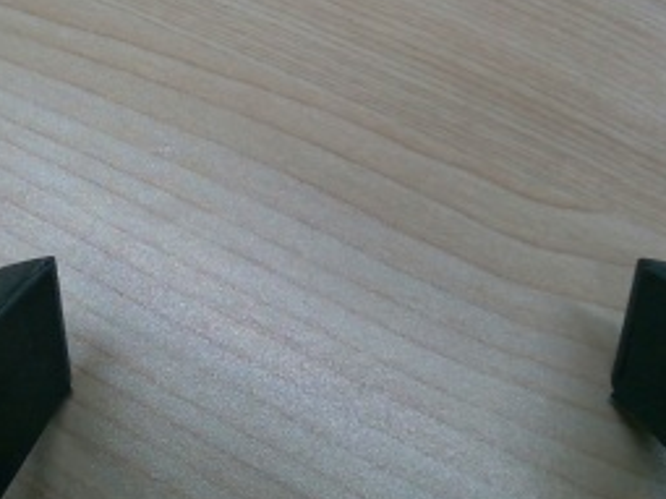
Judging by eye, the point at x=570, y=205 is 11.3 cm from the camera.
From the camera's viewpoint, the farther of the point at x=194, y=484 and the point at x=40, y=155 is the point at x=40, y=155.
The image puts the point at x=37, y=495 at a depth of 8.5 cm.
